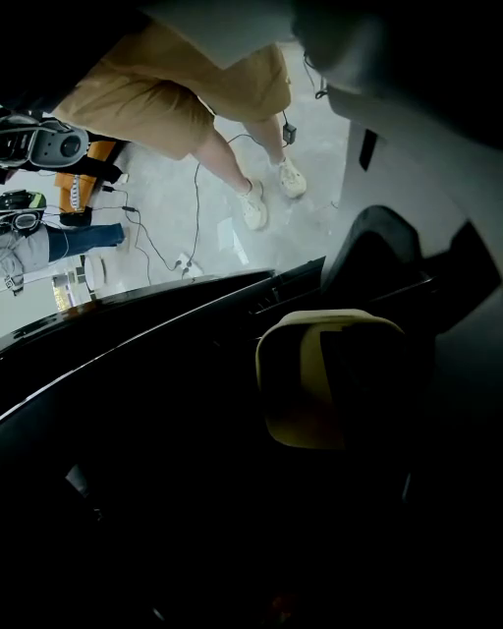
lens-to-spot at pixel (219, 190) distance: 876 millimetres
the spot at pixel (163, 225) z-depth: 1139 millimetres
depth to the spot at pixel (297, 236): 779 millimetres
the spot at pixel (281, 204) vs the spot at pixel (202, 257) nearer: the spot at pixel (281, 204)
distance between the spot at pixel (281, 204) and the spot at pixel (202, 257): 678 millimetres
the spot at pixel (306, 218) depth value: 723 millimetres
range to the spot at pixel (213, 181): 867 millimetres
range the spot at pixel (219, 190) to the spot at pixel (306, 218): 658 millimetres
